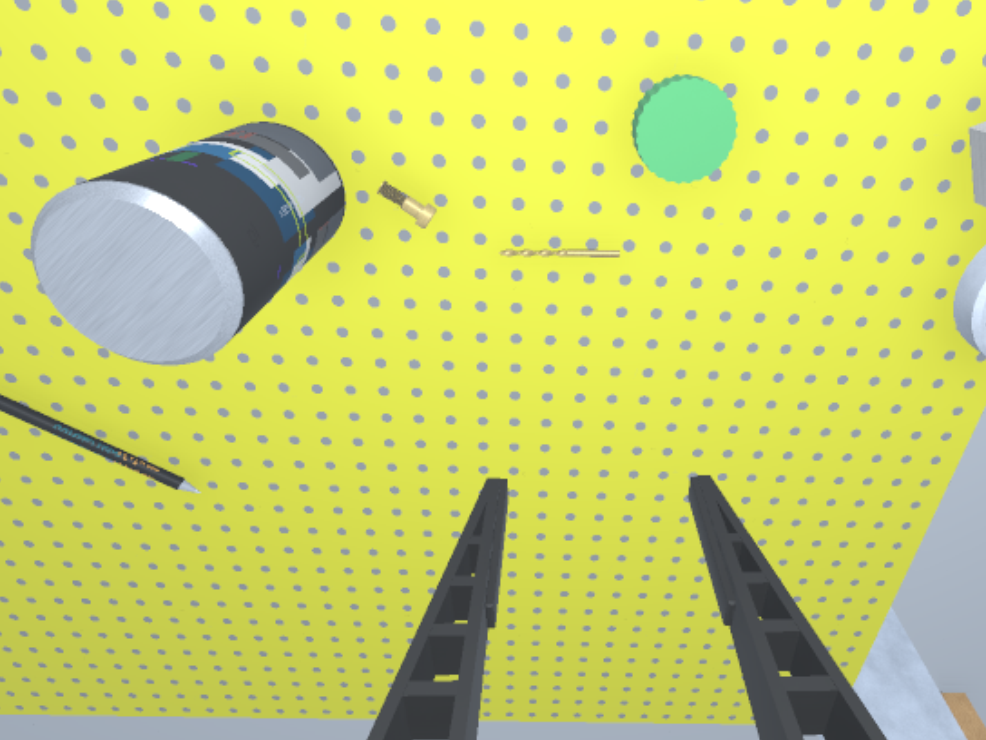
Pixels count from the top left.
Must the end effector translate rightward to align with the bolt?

no

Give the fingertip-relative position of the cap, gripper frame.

right: 4.8 centimetres, up: 6.5 centimetres, forward: 16.7 centimetres

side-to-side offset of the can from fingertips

left: 12.7 centimetres

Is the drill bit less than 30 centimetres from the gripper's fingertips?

yes

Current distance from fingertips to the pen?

37.2 centimetres

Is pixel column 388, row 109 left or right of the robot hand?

left

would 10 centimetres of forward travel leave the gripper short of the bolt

yes

